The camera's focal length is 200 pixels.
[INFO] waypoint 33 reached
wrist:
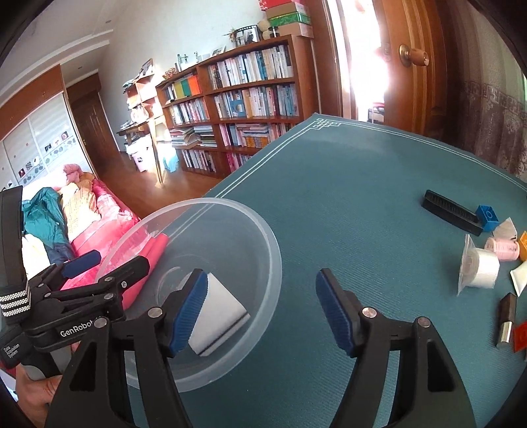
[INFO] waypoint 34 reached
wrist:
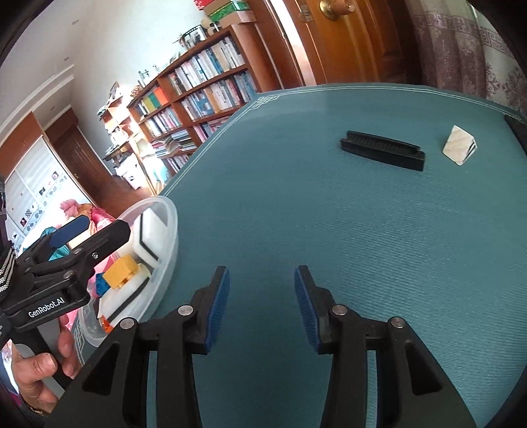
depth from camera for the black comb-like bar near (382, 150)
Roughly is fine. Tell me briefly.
Estimated at 7 inches.
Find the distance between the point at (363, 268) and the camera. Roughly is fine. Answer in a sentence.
It's 5 inches away.
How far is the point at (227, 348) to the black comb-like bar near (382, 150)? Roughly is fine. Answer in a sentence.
It comes to 9 inches.
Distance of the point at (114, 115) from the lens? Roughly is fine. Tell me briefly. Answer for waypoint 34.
Looks like 73 inches.
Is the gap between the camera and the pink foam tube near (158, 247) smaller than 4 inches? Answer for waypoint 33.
No
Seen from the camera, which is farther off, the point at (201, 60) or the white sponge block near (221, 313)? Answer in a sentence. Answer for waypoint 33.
That would be the point at (201, 60).
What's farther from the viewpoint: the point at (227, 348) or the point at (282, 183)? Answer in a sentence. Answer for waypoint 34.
I think the point at (282, 183).
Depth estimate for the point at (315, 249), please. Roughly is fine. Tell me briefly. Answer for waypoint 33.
Somewhere near 8 inches.
